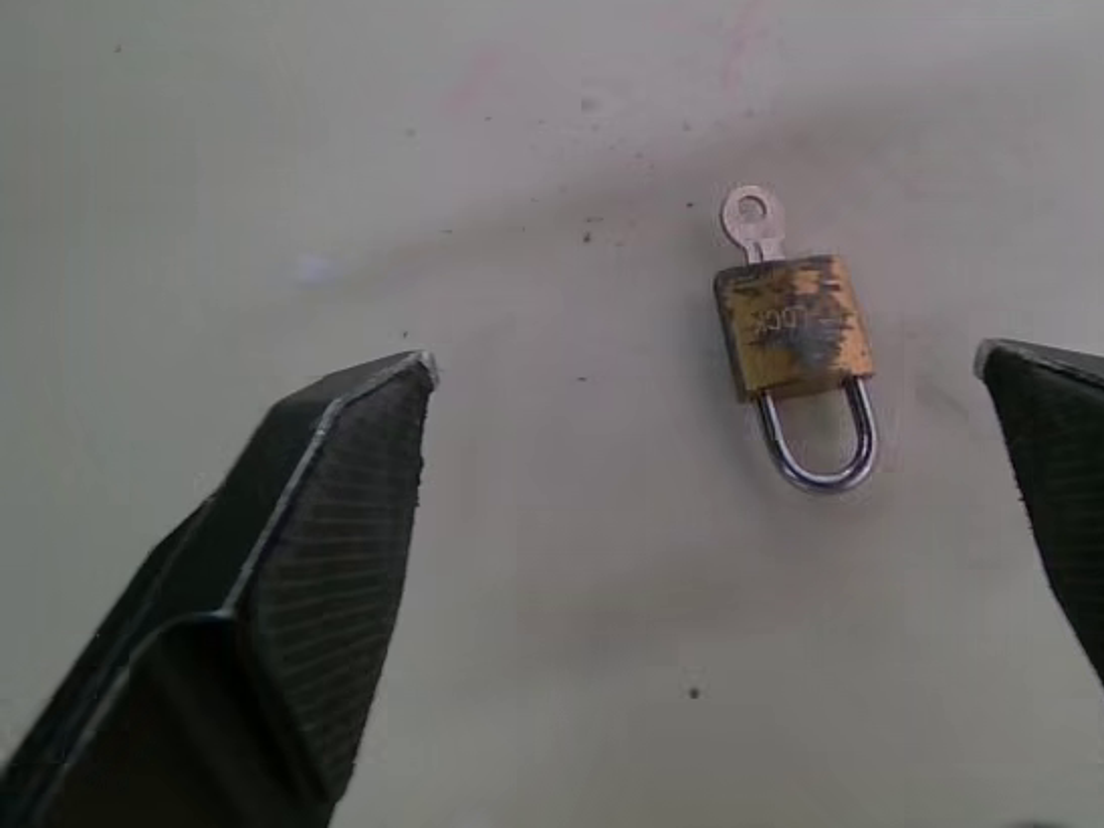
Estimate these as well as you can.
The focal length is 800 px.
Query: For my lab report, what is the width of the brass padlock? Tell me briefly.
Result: 23 mm wide.
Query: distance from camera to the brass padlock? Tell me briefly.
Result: Maybe 138 mm.
